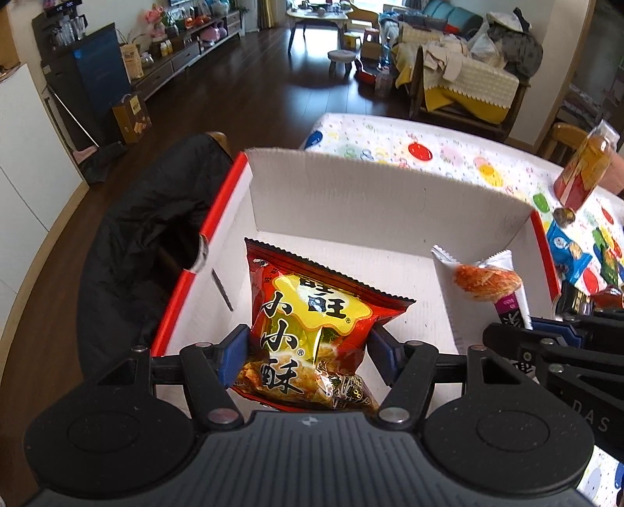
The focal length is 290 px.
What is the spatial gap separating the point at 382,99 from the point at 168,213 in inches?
85.20

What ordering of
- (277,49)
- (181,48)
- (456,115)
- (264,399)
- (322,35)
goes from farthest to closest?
(322,35), (277,49), (181,48), (456,115), (264,399)

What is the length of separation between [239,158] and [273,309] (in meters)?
0.146

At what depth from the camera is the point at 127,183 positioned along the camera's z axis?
1.415 m

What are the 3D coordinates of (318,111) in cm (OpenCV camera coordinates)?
(6.7, -102.1, 183.5)

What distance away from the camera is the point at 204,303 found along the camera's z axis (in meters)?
0.202

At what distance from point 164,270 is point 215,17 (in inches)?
141.97

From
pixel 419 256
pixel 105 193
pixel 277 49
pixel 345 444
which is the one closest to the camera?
pixel 345 444

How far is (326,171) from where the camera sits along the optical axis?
0.242 metres

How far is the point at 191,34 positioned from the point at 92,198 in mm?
2057

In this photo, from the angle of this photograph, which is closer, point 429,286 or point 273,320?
point 273,320

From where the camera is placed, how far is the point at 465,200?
23.3 centimetres

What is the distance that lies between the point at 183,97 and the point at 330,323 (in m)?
2.559

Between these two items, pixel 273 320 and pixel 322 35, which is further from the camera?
pixel 322 35

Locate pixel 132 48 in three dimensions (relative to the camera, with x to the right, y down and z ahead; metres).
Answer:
(-1.279, -1.528, 1.402)

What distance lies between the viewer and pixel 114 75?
1.310m

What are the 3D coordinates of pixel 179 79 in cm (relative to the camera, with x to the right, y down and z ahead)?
(-124.0, -173.7, 222.9)

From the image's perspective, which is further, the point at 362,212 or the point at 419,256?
the point at 419,256

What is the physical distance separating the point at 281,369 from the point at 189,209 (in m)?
0.303

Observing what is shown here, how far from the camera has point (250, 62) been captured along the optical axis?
2.430m

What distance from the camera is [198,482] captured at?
0.039 m

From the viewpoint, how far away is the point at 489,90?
4.547 feet

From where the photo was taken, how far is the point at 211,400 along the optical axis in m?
0.065
